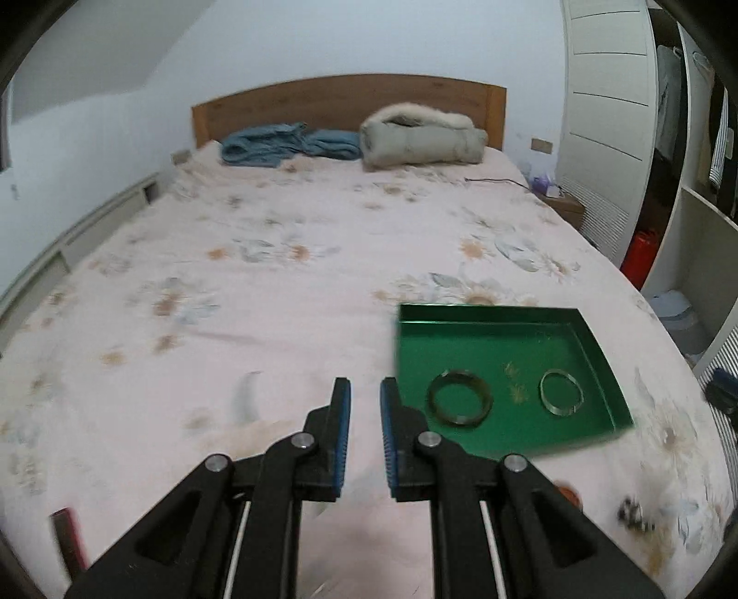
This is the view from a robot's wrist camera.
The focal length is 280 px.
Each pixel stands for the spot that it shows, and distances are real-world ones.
**Question:** How much distance lies between pixel 416,451 and pixel 217,334, point to point?
**Answer:** Roughly 15.7 inches in a straight line.

**Question:** How much distance lies between pixel 279,128 and pixel 455,229, point to point?
**Answer:** Roughly 40.7 inches in a straight line.

**Question:** How much distance lies between pixel 463,402 and pixel 511,275, point to point?
**Answer:** Roughly 12.3 inches in a straight line.

**Question:** Would pixel 267,131 be more than 18 inches from the camera in this shot?
**Answer:** yes

**Question:** From where this photo was taken, how far away is pixel 416,451?
**Answer:** Estimated at 2.9 inches.

**Question:** Please identify which of pixel 463,402 and pixel 217,334 is nearest the camera.
**Answer:** Pixel 463,402 is nearer.

